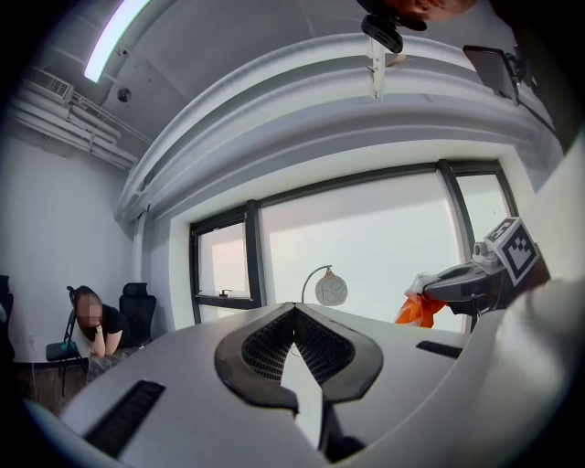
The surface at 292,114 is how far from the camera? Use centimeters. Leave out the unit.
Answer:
66.4
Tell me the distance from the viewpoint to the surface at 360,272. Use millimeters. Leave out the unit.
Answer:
900
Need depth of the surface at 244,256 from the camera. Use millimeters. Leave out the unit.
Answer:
1230
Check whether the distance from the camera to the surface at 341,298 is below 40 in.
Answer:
Yep
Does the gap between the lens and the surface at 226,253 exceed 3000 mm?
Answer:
Nope
